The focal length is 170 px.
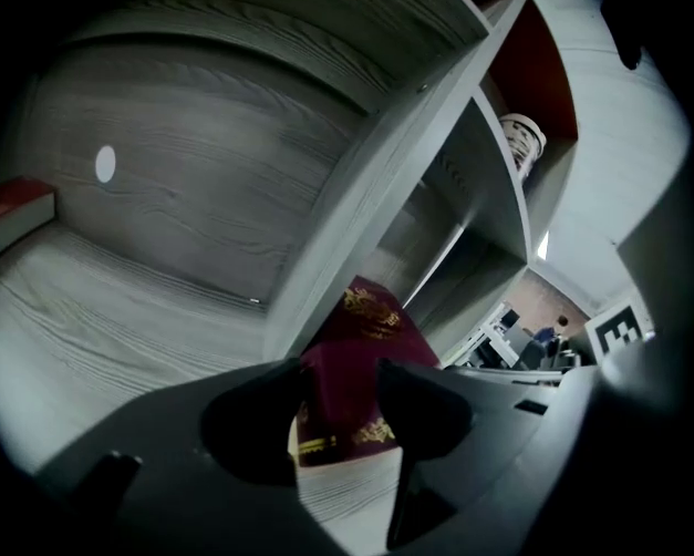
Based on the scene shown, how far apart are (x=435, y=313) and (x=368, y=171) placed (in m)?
0.27

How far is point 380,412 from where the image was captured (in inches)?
3.42

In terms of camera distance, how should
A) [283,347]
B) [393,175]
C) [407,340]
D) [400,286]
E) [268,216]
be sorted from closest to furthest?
[393,175], [283,347], [407,340], [268,216], [400,286]

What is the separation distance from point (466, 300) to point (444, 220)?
0.14 m

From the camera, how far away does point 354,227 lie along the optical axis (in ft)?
0.27

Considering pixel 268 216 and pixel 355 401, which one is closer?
pixel 355 401

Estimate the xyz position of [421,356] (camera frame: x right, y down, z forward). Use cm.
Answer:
(6.7, 7.0, 13.6)

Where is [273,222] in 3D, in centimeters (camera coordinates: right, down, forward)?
(-8.5, -6.6, 18.1)

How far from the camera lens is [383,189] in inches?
2.71

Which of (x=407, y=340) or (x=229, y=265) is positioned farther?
(x=229, y=265)

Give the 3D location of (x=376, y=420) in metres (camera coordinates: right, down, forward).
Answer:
(0.019, 0.087, 0.083)

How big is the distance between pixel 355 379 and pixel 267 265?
0.17 meters

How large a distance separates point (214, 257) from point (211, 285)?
0.138ft

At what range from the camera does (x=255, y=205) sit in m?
0.17

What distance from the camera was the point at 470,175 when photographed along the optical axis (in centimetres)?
11.7

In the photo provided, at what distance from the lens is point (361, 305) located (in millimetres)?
177

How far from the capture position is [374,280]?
28.5 centimetres

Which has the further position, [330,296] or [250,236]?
[250,236]

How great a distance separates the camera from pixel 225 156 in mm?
128

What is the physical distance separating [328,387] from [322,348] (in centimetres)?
2.7

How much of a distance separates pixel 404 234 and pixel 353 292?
135 mm

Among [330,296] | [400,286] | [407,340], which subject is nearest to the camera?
[330,296]

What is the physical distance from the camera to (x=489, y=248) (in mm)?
224
